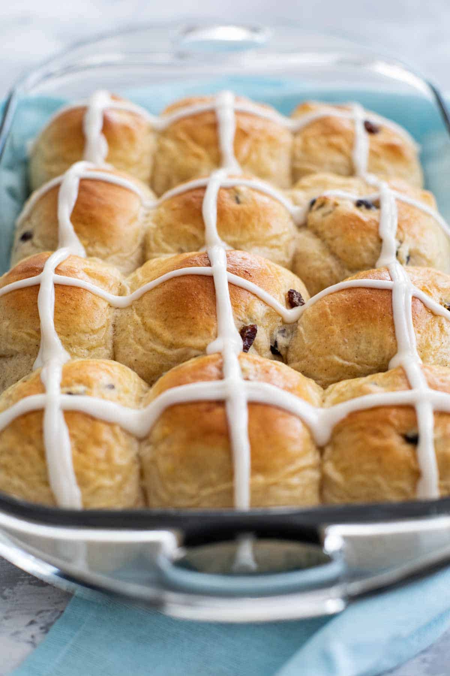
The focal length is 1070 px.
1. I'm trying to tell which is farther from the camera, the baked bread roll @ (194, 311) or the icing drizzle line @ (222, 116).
the icing drizzle line
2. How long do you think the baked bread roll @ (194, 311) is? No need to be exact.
about 8 cm
